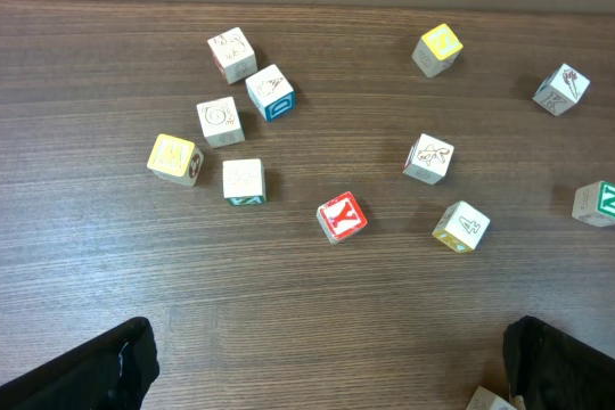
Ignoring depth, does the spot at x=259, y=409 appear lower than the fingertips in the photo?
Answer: yes
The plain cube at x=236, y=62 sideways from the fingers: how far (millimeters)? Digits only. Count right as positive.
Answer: -86
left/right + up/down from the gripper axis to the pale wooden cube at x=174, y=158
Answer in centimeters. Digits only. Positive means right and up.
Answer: (-12.7, -2.2)
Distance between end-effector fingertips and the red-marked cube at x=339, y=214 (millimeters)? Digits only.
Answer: 198
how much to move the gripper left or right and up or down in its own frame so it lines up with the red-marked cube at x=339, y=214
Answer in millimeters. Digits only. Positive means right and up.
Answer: (3, -62)
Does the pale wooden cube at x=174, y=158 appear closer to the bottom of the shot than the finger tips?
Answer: no
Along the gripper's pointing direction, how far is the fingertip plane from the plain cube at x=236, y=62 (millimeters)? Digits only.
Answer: 265
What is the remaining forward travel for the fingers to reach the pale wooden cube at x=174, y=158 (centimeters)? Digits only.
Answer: 20.5
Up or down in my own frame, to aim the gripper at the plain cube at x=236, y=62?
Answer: up
